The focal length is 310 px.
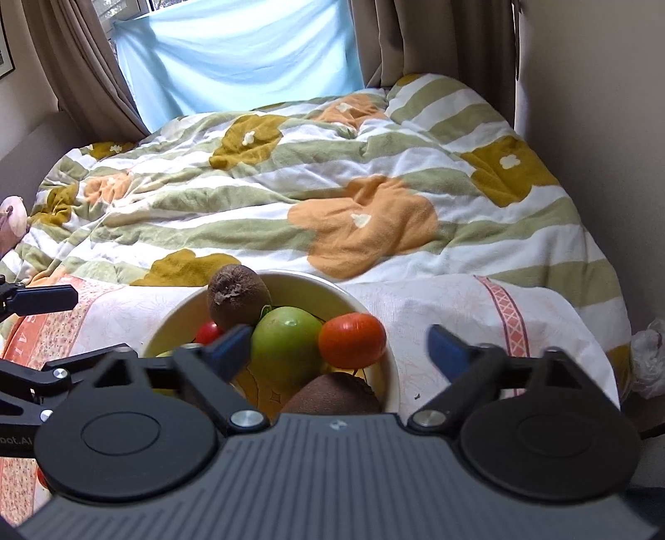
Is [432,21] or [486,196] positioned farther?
[432,21]

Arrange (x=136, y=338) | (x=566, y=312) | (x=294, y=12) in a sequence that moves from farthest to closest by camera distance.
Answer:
(x=294, y=12) > (x=136, y=338) > (x=566, y=312)

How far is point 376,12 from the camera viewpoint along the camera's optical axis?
2.443 feet

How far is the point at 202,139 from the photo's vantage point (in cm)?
92.6

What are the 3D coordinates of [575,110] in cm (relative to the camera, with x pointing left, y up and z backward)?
(-68.0, 41.3, -61.2)

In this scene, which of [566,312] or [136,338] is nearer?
[566,312]

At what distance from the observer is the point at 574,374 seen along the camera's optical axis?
0.216ft

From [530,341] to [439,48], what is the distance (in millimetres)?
1007

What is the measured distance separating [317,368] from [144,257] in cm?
63.8

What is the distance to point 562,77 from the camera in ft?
2.028

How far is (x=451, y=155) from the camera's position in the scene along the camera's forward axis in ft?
2.152

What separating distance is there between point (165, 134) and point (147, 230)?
0.621m

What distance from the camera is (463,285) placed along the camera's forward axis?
25.5 cm

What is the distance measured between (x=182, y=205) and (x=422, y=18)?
3.007ft

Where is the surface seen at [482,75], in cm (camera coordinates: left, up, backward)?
(-55.1, 68.1, -93.2)

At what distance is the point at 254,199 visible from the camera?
67.5 cm

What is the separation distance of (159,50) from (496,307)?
1620 millimetres

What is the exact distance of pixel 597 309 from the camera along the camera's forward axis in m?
0.329

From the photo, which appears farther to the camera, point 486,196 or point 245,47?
point 245,47

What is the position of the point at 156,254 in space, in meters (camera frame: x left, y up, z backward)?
(0.419, 0.002, -0.636)

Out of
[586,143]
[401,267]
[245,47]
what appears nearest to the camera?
[401,267]

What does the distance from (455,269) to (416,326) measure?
0.272m

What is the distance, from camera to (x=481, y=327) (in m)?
0.209
